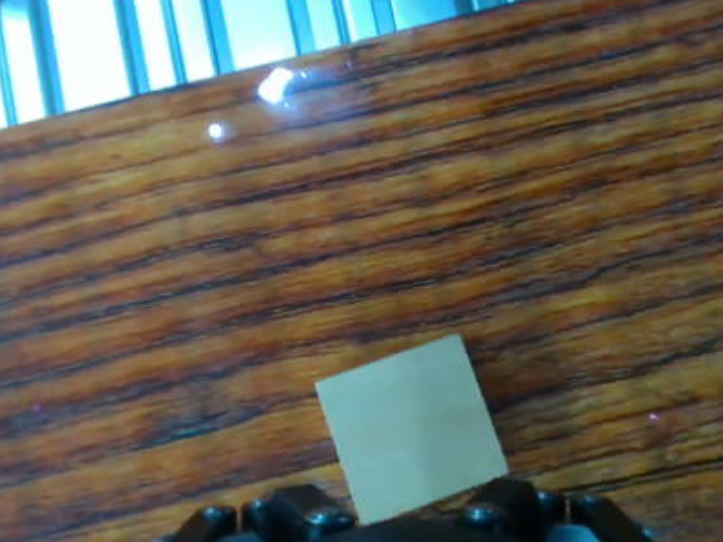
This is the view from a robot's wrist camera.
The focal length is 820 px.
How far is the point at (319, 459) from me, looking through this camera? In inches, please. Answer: 14.7
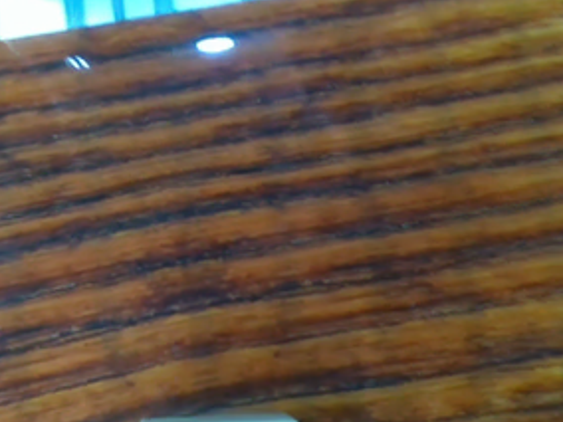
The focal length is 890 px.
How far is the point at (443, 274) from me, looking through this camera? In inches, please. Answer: 15.8
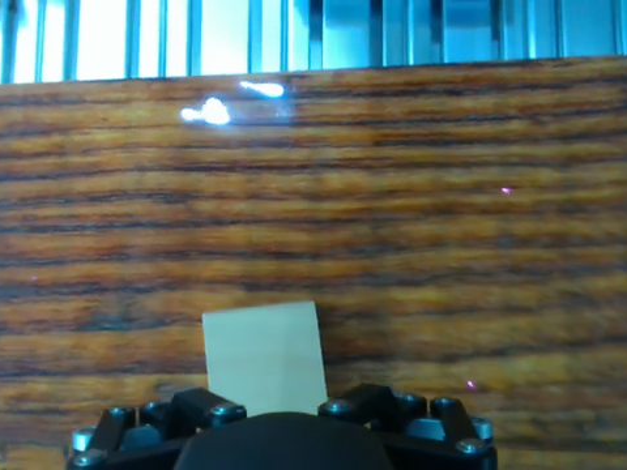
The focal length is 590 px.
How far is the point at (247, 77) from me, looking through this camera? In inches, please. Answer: 15.0
